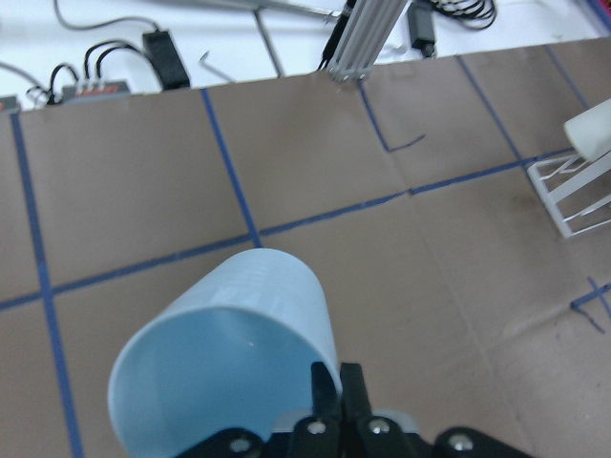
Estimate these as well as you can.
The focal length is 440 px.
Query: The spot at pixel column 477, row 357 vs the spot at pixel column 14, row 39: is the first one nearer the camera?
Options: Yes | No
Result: Yes
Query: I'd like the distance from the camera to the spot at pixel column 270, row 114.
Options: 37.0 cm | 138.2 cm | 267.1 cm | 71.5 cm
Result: 71.5 cm
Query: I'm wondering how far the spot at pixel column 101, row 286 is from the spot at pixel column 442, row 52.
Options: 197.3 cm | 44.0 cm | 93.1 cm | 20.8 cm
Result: 93.1 cm
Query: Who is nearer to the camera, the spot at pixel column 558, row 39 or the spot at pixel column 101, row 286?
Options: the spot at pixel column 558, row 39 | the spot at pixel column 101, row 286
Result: the spot at pixel column 101, row 286
